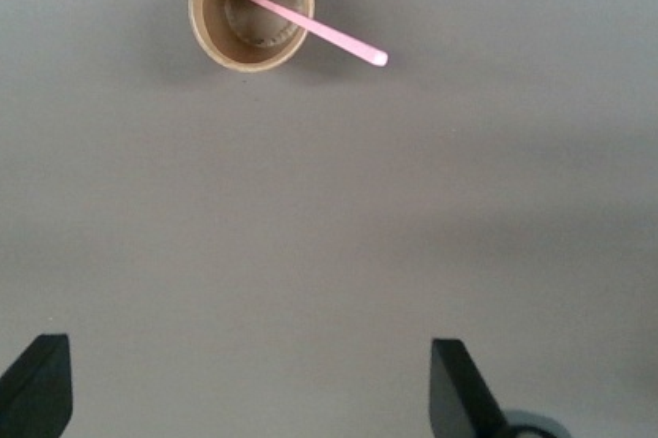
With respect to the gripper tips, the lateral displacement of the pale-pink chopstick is 4.5cm right.
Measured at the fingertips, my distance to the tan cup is 37.5cm.
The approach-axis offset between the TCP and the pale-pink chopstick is 19.7cm.
